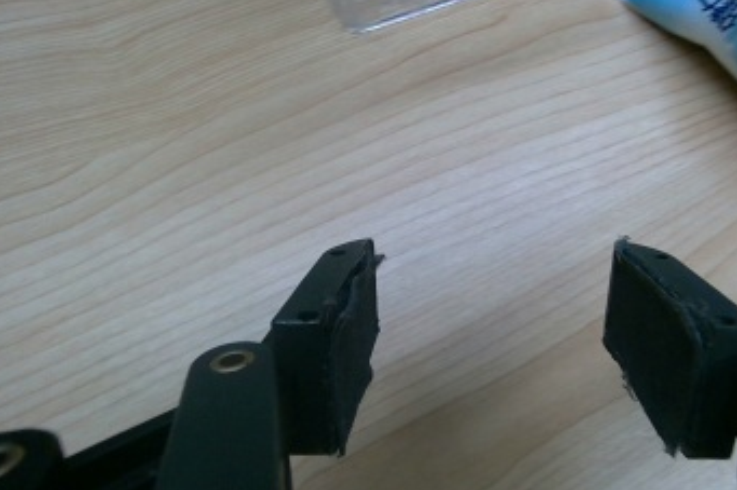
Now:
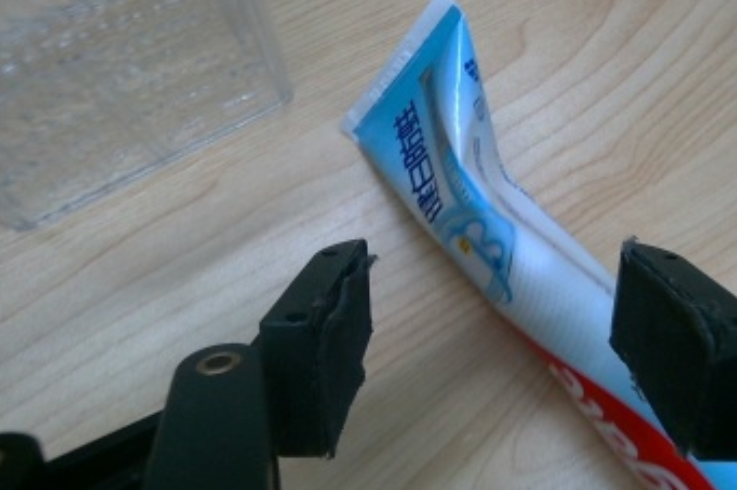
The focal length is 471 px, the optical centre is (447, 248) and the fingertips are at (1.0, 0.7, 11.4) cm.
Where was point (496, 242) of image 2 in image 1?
out of view
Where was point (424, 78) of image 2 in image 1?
out of view
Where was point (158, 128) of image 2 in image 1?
out of view
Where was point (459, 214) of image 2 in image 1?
out of view
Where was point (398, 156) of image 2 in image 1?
out of view
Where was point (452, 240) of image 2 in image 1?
out of view
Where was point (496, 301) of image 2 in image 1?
out of view
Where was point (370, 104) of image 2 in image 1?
out of view
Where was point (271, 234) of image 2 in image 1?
[552, 56]
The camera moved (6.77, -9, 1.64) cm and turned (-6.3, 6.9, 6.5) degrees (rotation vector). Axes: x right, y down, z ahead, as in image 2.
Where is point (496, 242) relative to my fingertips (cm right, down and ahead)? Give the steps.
Match in image 1: out of view, so can't triangulate
Estimated depth ≈ 12.0 cm
Right of the camera = (x - centre x) · depth / focal length = (496 - 447) · 12.0 / 471 = 1.2 cm
Down from the camera = (y - centre y) · depth / focal length = (242 - 248) · 12.0 / 471 = -0.2 cm
From the fingertips = (right, down, depth) - fingertips = (1.2, -0.2, 12.0) - (1.0, 0.7, 11.4) = (0.2, -0.9, 0.6) cm
Would closing now pinch that exact spot? maybe
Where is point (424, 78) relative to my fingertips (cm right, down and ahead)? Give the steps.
Match in image 1: out of view, so can't triangulate
Estimated depth ≈ 13.9 cm
Right of the camera = (x - centre x) · depth / focal length = (424 - 447) · 13.9 / 471 = -0.7 cm
Down from the camera = (y - centre y) · depth / focal length = (78 - 248) · 13.9 / 471 = -5.0 cm
From the fingertips = (right, down, depth) - fingertips = (-0.7, -5.0, 13.9) - (1.0, 0.7, 11.4) = (-1.7, -5.7, 2.5) cm
Would closing now pinch that exact spot? no
